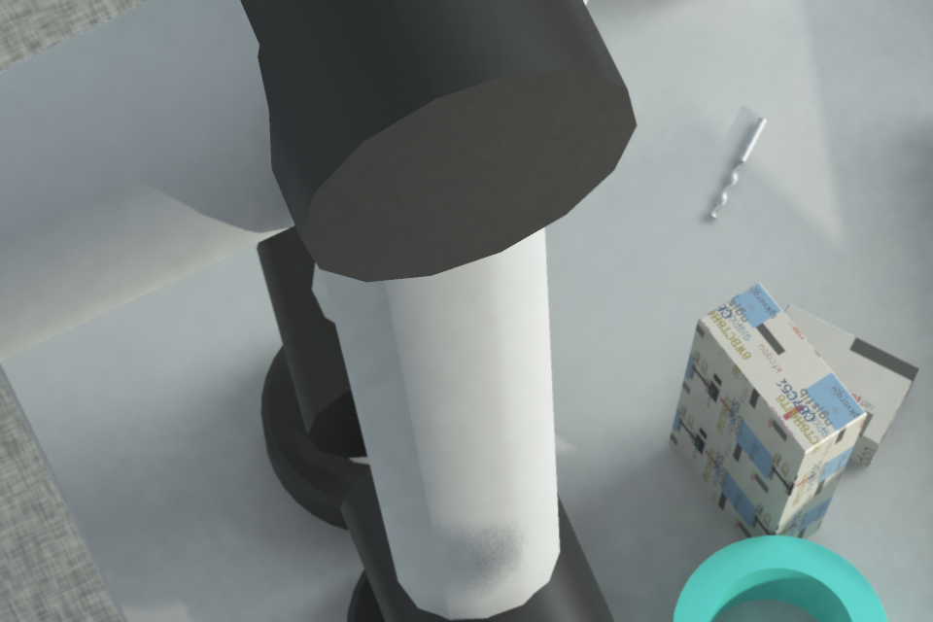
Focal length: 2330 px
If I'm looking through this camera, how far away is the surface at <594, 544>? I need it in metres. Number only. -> 1.264
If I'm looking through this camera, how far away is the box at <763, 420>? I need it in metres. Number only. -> 1.146
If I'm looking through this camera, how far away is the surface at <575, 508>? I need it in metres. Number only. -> 1.273
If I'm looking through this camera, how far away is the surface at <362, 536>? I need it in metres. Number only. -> 1.123
